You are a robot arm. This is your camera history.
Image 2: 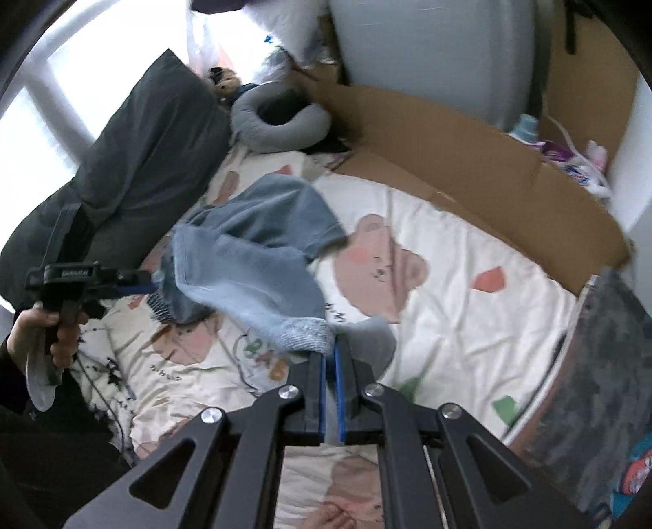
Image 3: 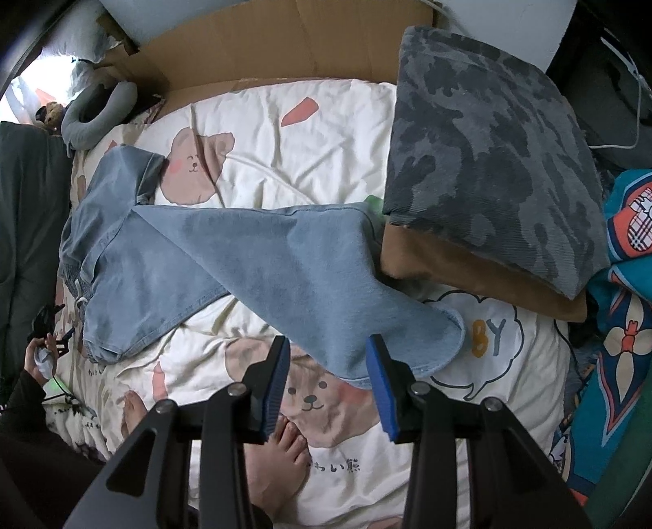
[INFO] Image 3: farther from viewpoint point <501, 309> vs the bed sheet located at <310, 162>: bed sheet located at <310, 162>
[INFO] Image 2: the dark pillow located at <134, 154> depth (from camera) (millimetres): 496
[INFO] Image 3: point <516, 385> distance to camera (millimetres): 244
